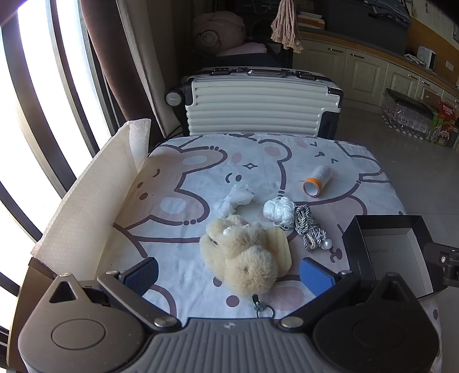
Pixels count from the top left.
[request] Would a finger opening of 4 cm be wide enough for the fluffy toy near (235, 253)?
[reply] no
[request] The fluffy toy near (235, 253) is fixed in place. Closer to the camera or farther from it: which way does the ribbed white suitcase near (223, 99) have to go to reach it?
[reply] closer
